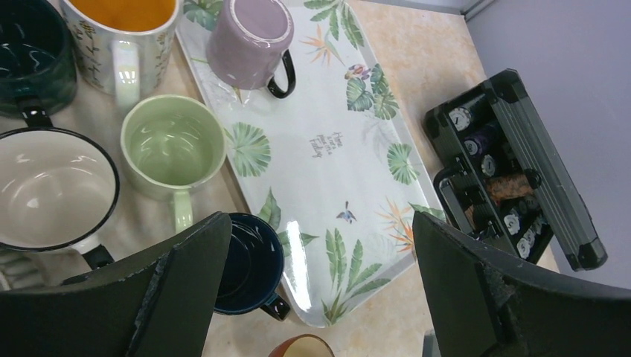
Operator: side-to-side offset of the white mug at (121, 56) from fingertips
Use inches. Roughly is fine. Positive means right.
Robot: -6
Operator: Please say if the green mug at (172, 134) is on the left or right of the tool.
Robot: left
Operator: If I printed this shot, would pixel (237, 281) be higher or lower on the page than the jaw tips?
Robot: Lower.
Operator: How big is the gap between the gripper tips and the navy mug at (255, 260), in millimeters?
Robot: 194
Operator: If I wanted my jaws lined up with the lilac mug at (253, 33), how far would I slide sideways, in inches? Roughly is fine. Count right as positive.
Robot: -3
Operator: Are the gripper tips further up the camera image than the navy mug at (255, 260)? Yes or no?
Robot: Yes.
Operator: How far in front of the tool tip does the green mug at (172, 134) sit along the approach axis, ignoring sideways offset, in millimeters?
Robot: 180
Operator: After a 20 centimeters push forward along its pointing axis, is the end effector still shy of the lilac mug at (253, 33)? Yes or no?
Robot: Yes.
